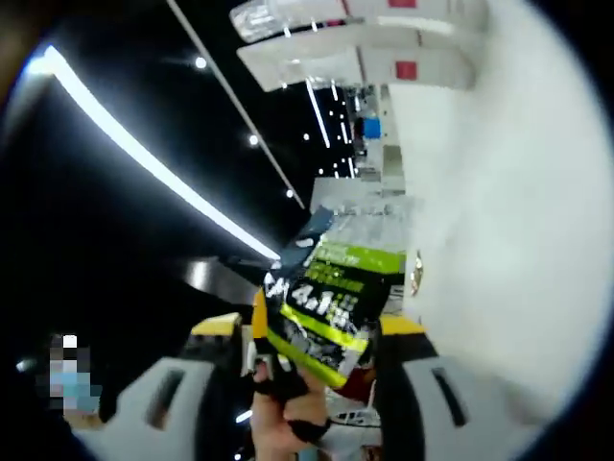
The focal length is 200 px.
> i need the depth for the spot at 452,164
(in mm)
Maybe 144 millimeters.
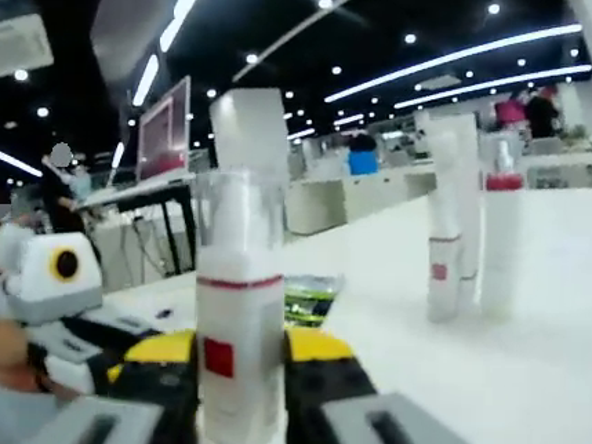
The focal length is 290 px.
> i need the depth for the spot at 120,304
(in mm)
Maybe 385 millimeters.
